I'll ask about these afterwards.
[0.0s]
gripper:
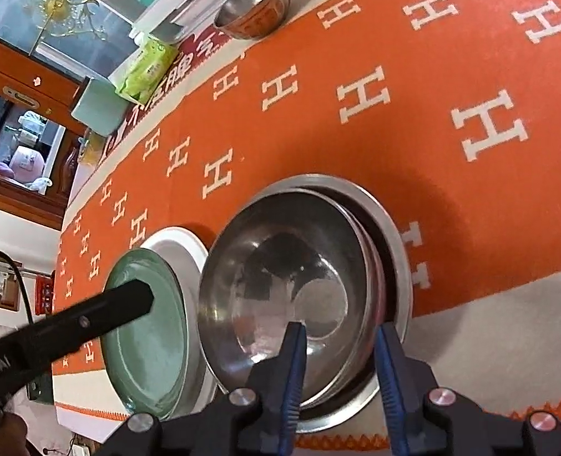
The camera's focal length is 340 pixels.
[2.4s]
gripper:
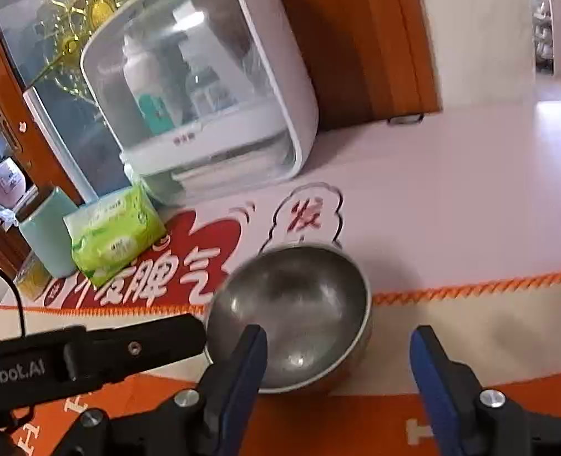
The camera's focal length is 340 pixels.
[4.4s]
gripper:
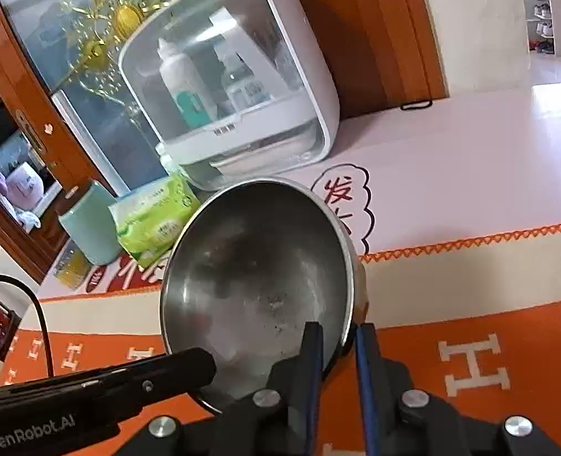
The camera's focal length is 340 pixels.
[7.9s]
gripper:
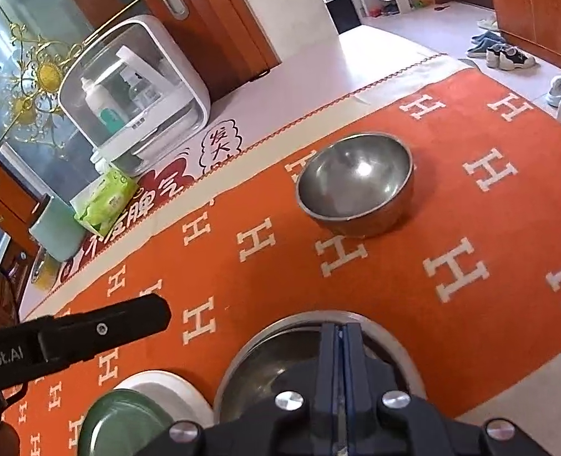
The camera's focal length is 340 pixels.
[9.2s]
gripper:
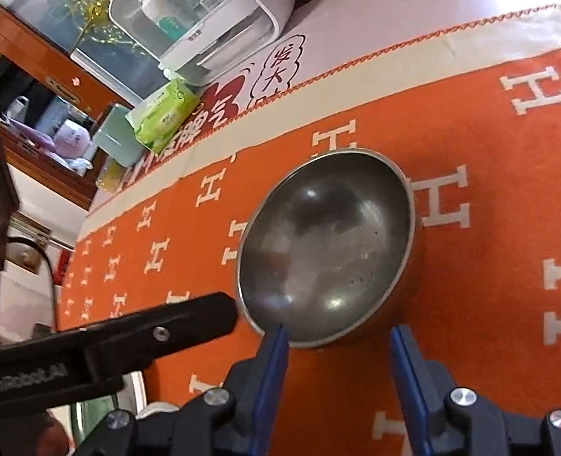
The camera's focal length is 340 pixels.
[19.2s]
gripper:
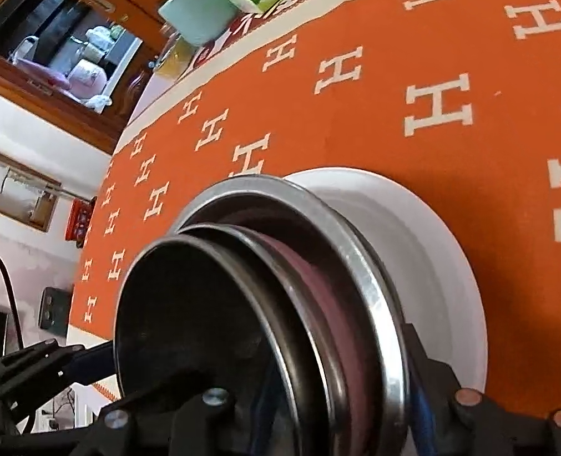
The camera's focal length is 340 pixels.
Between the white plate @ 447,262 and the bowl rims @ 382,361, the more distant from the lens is the white plate.
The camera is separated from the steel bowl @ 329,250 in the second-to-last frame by 198 millimetres.
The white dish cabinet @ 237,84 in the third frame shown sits 430 millimetres from the camera.
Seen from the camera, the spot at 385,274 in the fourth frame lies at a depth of 280 millimetres.
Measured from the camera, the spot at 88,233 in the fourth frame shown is 691 millimetres away.
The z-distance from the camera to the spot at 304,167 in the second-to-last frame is 204 millimetres.
